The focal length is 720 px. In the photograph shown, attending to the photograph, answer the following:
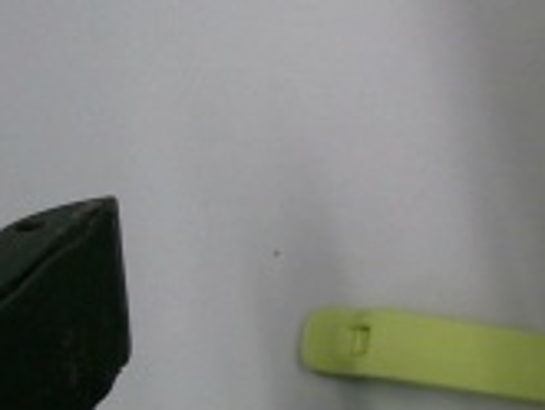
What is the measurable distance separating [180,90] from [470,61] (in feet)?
0.225

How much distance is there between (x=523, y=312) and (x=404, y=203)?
35 mm

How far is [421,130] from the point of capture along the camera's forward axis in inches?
6.37

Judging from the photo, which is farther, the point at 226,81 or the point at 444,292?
the point at 226,81

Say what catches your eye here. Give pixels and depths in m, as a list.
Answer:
- small flat yellow-green plastic strip (470, 365): 0.137 m
- white tabletop (203, 21): 0.176 m

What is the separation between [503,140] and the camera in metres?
0.159

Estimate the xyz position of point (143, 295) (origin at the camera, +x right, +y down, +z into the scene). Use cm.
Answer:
(-2.6, 1.9, 15.7)

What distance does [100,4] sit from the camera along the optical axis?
18.0 cm

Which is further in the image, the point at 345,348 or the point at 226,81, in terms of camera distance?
the point at 226,81

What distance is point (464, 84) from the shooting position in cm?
16.4

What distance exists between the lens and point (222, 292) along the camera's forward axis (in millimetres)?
156

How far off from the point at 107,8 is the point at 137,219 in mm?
54

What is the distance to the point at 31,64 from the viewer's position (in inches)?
6.97

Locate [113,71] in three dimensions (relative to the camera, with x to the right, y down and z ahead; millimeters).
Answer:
(-36, -31, 174)

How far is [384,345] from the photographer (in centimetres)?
14.0

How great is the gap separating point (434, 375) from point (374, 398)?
0.015 meters

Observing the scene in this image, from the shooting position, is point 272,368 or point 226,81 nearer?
point 272,368

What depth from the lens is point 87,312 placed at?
0.086 metres
